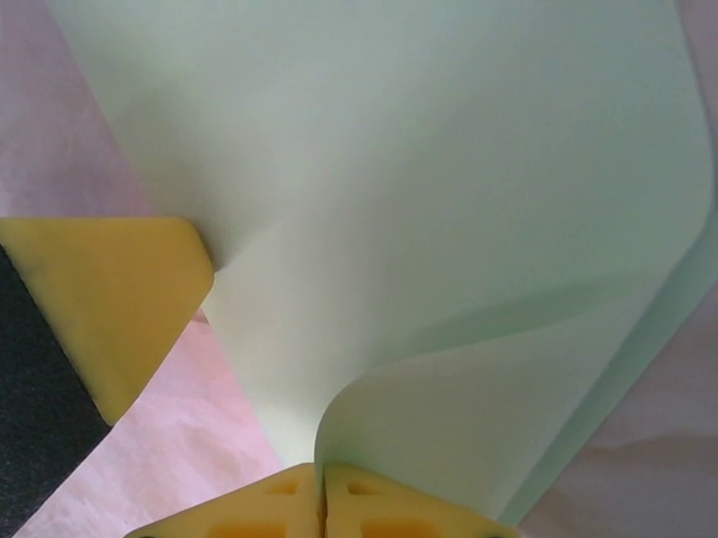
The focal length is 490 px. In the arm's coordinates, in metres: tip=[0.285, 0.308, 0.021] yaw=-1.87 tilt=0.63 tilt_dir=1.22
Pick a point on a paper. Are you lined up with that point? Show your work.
Paper: at (441, 188)
Where the gripper would land if lowered vertically: (347, 463)
Error right in the picture ≈ 0.013 m
Error up in the picture ≈ 0.056 m
Picture right, in the arm's axes = (cos(yaw), sin(yaw)) = (cos(-1.87), sin(-1.87)) = (-0.295, -0.956)
Picture up, in the arm's axes = (-sin(yaw), cos(yaw)) = (0.956, -0.295)
Move = error right · picture right + error up · picture up = 0.013 · (-0.295, -0.956) + 0.056 · (0.956, -0.295) = (0.050, -0.029) m
New position = tip + move = (0.285, 0.308) + (0.050, -0.029) = (0.335, 0.279) m
Distance to move = √(0.050² + (-0.029)²) = 0.058 m
Lined up (within 0.02 m)? 0.058 ≥ 0.02, so no
